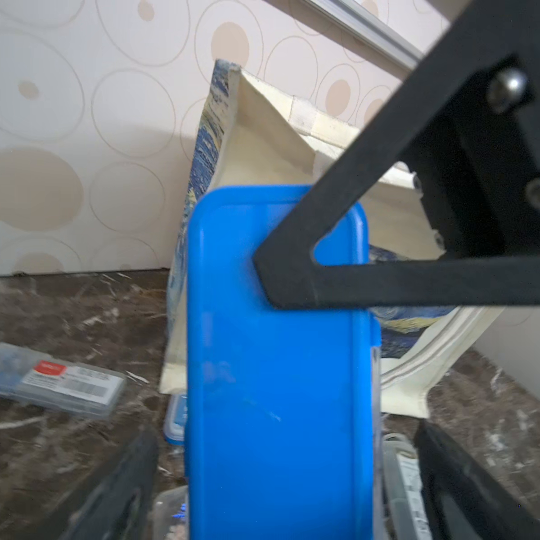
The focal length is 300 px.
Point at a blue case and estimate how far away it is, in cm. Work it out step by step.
Position in the image: (278, 437)
Edges: (187, 362), (371, 364)
Span in the image = √((371 - 187)² + (364 - 362)²) = 184 px
Physical span ≈ 4.8 cm
Depth = focal length × physical span / span in the image = 300 × 4.8 / 184 = 7.8 cm
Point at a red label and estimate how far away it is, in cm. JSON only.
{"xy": [47, 368], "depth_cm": 28.8}
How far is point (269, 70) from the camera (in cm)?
47.0
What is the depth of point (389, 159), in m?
0.067
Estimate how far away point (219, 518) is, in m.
0.076
